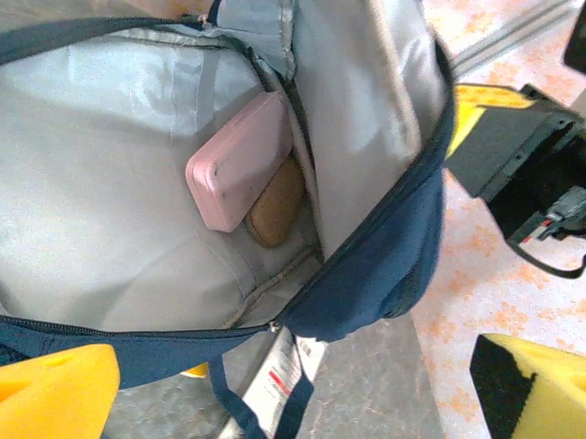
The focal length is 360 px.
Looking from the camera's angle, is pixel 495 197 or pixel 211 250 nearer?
pixel 495 197

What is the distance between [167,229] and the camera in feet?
1.082

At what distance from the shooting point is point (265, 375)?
1.348ft

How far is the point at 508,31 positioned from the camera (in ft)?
2.078

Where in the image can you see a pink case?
(243, 160)

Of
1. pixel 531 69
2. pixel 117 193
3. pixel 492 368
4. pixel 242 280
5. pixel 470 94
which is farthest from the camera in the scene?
pixel 531 69

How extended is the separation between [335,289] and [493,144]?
0.121 m

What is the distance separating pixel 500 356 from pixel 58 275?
29.8cm

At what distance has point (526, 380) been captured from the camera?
0.239ft

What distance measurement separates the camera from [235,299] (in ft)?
1.146

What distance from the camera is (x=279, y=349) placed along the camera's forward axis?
1.432ft

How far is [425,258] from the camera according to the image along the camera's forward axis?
0.194 meters

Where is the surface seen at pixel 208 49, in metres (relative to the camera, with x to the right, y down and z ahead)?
(-0.082, -0.175, 0.367)

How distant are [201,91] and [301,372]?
0.352 meters

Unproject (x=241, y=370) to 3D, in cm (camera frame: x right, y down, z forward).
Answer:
(-5.3, 16.8, 40.0)

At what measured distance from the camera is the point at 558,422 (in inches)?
2.56

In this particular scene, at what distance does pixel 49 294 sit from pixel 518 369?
300mm

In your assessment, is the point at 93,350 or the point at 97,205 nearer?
the point at 93,350
